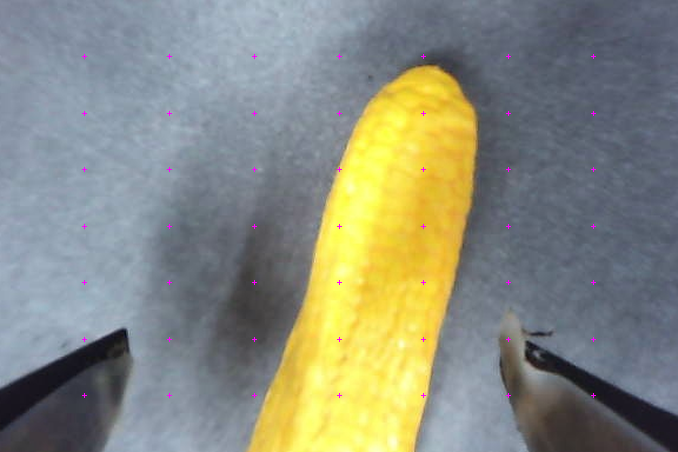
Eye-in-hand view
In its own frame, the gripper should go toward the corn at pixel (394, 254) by 0.6 inches to the right and 1.1 inches up.
